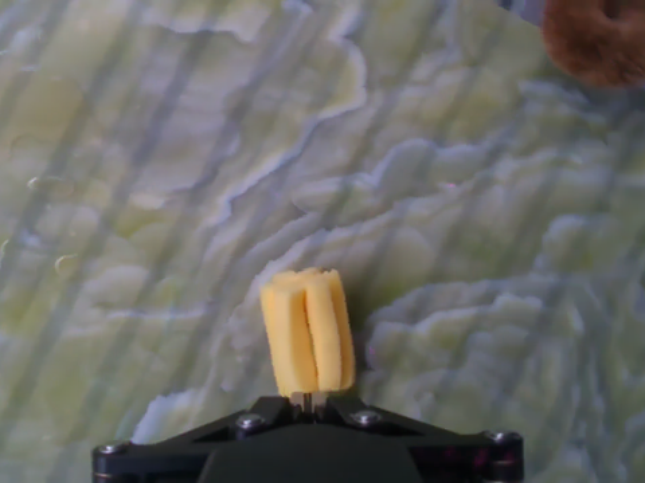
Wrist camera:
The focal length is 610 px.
Question: What is the distance between the camera and pixel (503, 169)? (Unit: centimetres)
Answer: 39.7 cm

Question: In terms of distance to the camera, which is greater: pixel (81, 97) or pixel (587, 423)?
Answer: Pixel (587, 423)

Question: Guess how far pixel (117, 269) is from the lens. (Unit: centimetres)
Answer: 36.8 cm

Question: How much distance separates the camera from pixel (62, 458)? (Unit: centimetres)
Answer: 37.0 cm

Question: From the camera's point of view, is pixel (406, 58) more than 70 cm away?
Answer: Nope

Question: distance camera pixel (112, 144)
(Unit: centimetres)
Answer: 36.2 cm

